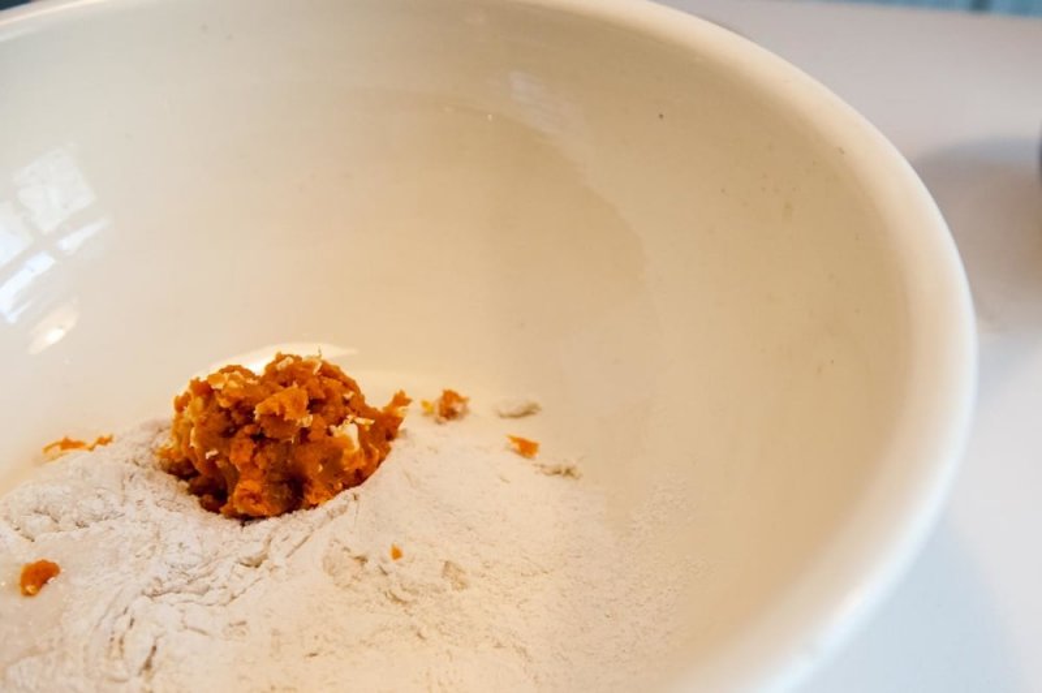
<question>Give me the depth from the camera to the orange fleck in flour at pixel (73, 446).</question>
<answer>~440 mm</answer>
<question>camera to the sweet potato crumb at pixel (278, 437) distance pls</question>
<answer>~410 mm</answer>
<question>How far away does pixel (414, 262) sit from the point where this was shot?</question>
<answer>~487 mm</answer>
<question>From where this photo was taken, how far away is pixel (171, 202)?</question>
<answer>~475 mm</answer>
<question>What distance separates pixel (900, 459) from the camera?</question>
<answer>~300 mm</answer>
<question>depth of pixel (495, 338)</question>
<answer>~476 mm</answer>
